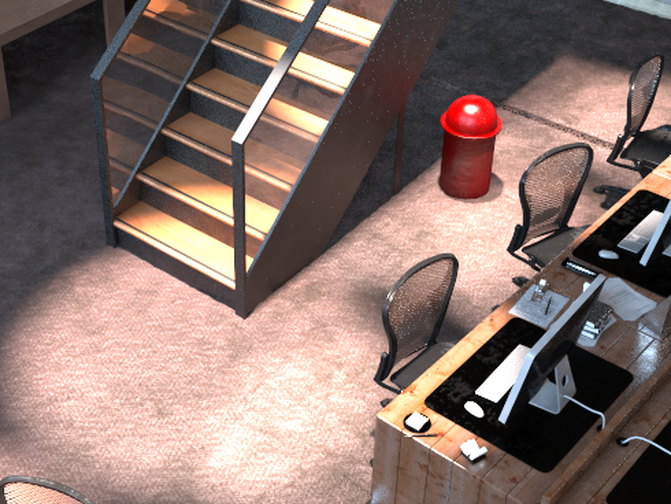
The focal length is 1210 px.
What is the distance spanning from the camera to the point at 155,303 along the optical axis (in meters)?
7.54

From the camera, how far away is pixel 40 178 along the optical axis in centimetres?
858

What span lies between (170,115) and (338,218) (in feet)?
4.27

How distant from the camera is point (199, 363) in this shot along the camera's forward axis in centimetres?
713

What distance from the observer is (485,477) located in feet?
18.3

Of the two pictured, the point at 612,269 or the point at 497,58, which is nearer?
the point at 612,269

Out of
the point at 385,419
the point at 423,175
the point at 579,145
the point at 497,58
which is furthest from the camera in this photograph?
the point at 497,58

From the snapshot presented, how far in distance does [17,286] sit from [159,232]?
0.97 meters

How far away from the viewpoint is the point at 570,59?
10.2 meters

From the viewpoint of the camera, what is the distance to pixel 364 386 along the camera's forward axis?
7.03 meters

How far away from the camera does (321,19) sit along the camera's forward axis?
22.6 ft

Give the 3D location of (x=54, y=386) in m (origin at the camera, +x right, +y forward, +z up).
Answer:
(-1.62, 6.93, -0.78)

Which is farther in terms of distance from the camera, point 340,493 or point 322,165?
point 322,165

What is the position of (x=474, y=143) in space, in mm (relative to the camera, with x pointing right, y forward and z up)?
(929, 8251, 734)

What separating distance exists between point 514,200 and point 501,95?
144 centimetres

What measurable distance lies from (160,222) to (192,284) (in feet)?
1.61

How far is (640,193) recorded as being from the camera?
7.35 m

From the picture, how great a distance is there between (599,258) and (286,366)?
1.87 metres

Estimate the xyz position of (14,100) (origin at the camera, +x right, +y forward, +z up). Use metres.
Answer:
(-2.54, 9.42, 1.20)

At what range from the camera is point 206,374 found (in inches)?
278

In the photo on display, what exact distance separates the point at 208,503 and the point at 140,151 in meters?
2.56

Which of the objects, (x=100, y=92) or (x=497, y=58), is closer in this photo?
(x=100, y=92)

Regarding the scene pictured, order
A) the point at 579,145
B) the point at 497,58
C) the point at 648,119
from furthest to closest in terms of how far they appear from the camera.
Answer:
the point at 497,58, the point at 648,119, the point at 579,145
